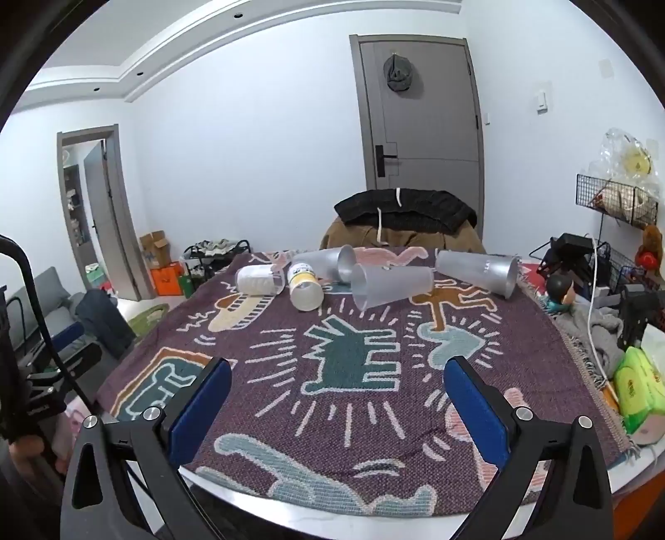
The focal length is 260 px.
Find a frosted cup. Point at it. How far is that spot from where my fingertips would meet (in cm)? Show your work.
Where the fingertips would meet: at (338, 356), depth ~ 12.9 cm
Frosted cup: at (375, 285), depth ~ 43.4 cm
Ahead = object depth - fingertip depth = 43.4 - 12.9 = 30.5 cm
Right of the fingertips ~ 6.5 cm
Down from the fingertips ~ -3.6 cm
Distance = sqrt(ahead**2 + right**2 + down**2) = sqrt(30.5**2 + 6.5**2 + (-3.6)**2) = 31.4 cm
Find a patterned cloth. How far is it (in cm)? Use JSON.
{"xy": [338, 415], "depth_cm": 27.5}
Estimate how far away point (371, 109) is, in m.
1.482
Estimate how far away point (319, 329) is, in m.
0.437
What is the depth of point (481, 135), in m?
1.402
